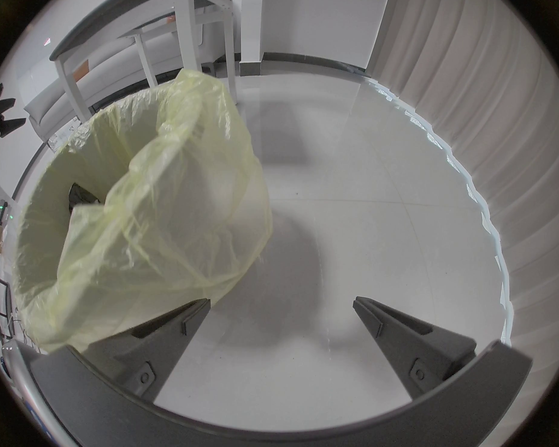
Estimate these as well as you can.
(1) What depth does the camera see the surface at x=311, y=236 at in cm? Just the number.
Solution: 30.1
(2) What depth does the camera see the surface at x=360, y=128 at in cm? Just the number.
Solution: 53.0
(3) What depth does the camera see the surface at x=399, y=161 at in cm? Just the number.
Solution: 45.6
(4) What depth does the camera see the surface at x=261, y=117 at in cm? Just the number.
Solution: 50.0
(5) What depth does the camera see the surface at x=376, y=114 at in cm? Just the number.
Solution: 64.1
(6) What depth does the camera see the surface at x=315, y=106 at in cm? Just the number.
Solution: 58.1
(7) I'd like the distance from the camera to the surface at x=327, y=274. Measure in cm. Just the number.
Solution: 26.9
